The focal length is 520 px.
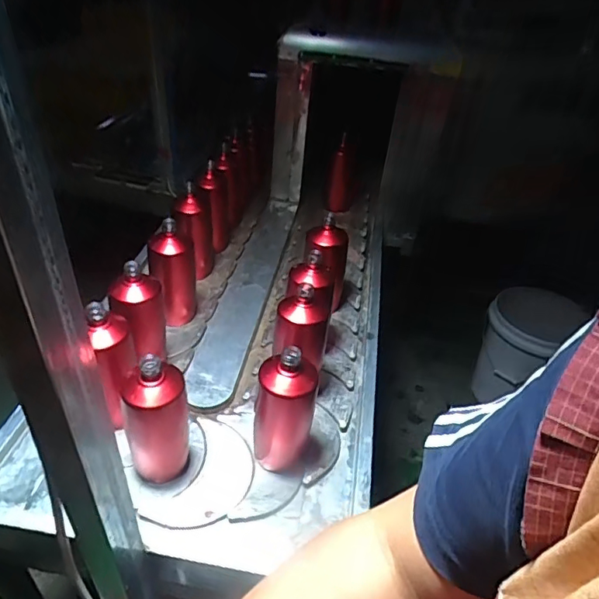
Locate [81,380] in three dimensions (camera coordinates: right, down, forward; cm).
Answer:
(-17.2, 6.4, 40.9)

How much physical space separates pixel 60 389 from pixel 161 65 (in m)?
1.042

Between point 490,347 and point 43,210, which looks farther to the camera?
point 490,347

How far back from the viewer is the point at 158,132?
1.351 meters

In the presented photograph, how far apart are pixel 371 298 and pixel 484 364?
80.6 cm

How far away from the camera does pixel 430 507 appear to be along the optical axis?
292 millimetres

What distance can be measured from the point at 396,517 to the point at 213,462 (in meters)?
0.469

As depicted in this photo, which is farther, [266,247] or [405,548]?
[266,247]

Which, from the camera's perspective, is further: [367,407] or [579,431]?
[367,407]

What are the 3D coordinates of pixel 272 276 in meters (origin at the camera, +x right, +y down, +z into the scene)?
(-0.057, -0.049, 1.109)

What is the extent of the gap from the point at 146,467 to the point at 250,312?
38.7 cm

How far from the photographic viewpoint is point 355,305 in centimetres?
107.3

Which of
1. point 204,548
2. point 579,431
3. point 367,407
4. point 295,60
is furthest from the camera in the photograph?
point 295,60

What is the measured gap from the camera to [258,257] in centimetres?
117.9

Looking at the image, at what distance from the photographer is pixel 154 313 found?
2.658ft

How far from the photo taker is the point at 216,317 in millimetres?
994

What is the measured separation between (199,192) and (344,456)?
57.6 centimetres

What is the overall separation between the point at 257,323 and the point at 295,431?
0.983 ft

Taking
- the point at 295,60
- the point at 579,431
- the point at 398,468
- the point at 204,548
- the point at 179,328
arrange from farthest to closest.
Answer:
the point at 398,468
the point at 295,60
the point at 179,328
the point at 204,548
the point at 579,431

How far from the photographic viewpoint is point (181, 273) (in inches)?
36.46

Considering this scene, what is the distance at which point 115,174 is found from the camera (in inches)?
59.38

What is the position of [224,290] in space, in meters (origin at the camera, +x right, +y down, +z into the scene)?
(-0.154, -0.018, 1.064)

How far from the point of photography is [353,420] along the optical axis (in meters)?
0.833
